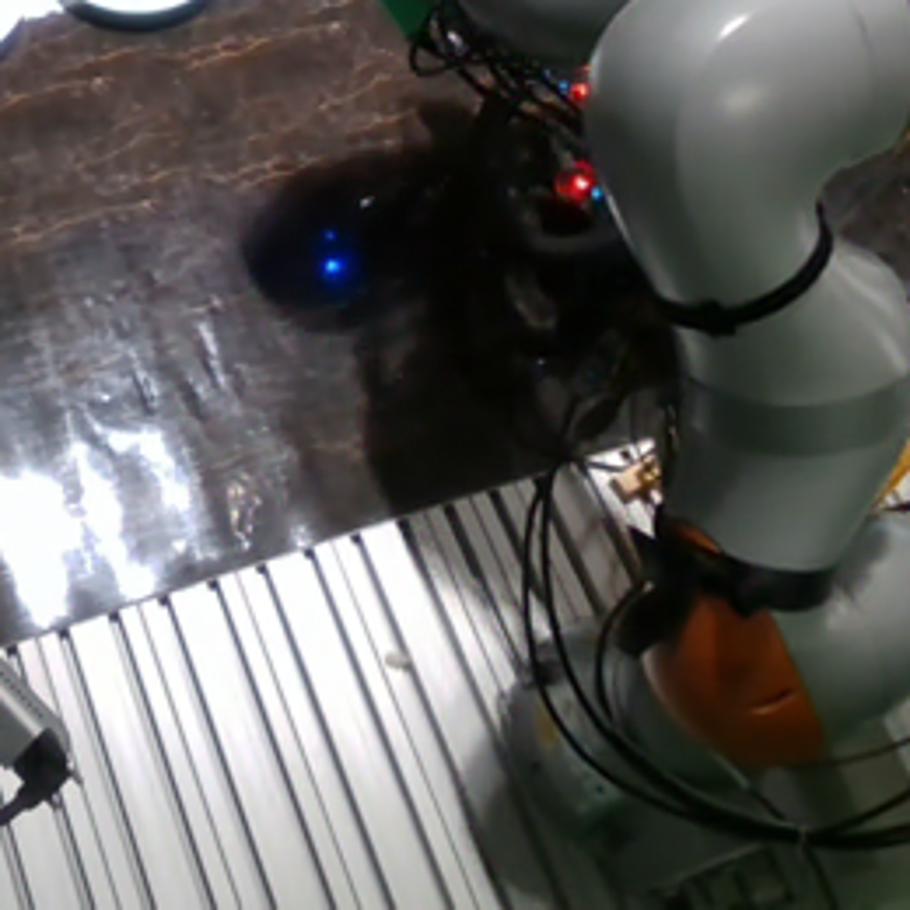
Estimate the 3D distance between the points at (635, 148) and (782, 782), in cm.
42.8
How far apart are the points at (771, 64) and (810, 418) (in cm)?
21.5
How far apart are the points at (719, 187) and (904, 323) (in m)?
0.166
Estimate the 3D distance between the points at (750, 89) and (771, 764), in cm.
43.1
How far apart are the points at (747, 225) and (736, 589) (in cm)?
23.7
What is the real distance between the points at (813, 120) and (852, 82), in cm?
2.7
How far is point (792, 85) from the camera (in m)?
0.801
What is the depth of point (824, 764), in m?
0.972
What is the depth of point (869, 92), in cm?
81.3
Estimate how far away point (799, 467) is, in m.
0.906
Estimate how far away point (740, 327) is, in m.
0.875
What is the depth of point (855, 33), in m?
0.807
